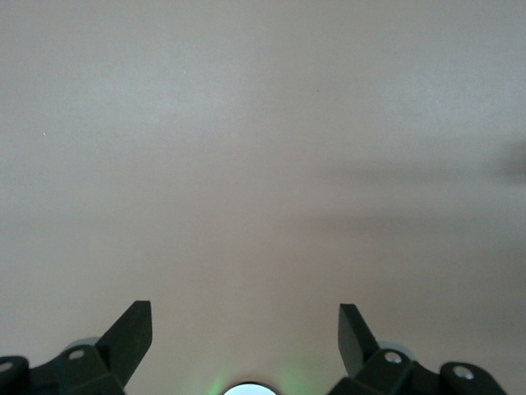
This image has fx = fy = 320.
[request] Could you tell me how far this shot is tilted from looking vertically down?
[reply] roughly 12°
